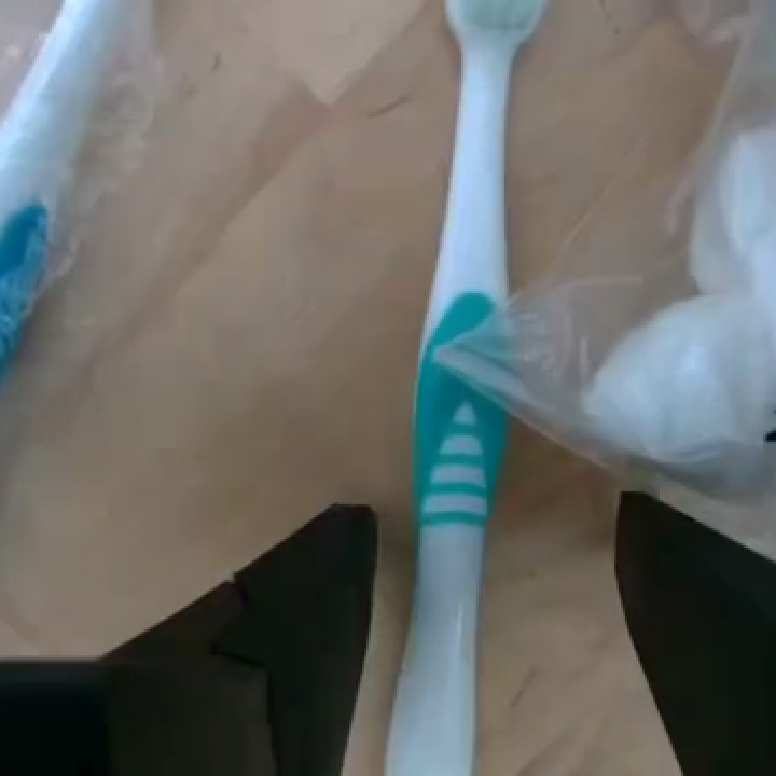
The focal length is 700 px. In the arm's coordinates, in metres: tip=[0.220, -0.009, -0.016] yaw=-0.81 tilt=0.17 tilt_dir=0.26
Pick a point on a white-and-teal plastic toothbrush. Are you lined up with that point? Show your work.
White-and-teal plastic toothbrush: at (460, 434)
Spot straight below the gripper: (488, 516)
Offset right in the picture ~ -0.005 m
Offset up in the picture ~ 0.015 m
Picture right, in the arm's axes = (cos(yaw), sin(yaw)) = (cos(-0.81), sin(-0.81)) = (0.689, -0.724)
Picture up, in the arm's axes = (-sin(yaw), cos(yaw)) = (0.724, 0.689)
Move = offset right * picture right + offset up * picture up = -0.005 * (0.689, -0.724) + 0.015 * (0.724, 0.689) = (0.007, 0.014) m
New position = tip + move = (0.220, -0.009) + (0.007, 0.014) = (0.227, 0.005) m
Length of the move = sqrt(0.007**2 + 0.014**2) = 0.016 m
Lined up (within 0.02 m)? 0.016 < 0.02, so yes
